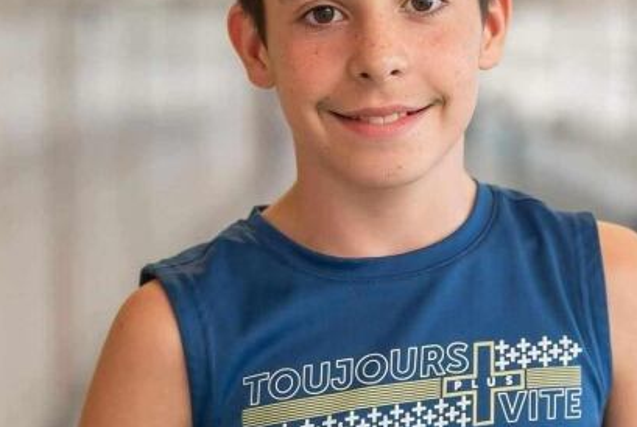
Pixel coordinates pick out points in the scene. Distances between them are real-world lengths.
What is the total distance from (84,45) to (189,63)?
6.92 metres

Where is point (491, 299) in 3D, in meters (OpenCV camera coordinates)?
(0.16, 0.08, 1.39)

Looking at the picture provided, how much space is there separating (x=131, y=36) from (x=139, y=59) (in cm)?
58

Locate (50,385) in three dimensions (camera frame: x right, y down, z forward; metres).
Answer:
(-1.30, 0.83, 7.30)

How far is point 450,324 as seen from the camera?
1.38 m

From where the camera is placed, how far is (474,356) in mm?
1370

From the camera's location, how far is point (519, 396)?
1.35m

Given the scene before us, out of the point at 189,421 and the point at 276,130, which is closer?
the point at 189,421

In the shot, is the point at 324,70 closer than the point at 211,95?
Yes

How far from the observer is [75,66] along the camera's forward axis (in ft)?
26.7

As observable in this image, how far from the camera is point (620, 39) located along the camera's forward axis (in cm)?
1901

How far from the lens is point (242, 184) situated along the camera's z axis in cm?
1801

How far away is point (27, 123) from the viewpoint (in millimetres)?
6726

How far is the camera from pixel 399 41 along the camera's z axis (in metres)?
1.36

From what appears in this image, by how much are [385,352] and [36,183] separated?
5686 mm

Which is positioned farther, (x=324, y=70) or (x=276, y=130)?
(x=276, y=130)

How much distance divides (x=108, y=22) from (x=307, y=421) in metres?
8.43

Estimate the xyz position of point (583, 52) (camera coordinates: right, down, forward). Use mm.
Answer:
(4077, -2484, 22643)

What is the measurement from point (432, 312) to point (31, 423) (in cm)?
578

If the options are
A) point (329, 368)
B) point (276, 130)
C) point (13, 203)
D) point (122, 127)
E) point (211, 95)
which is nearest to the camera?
point (329, 368)

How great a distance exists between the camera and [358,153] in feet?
4.58

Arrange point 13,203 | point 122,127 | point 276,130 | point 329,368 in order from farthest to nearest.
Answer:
point 276,130 > point 122,127 > point 13,203 > point 329,368

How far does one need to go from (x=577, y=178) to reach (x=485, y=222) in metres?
17.0
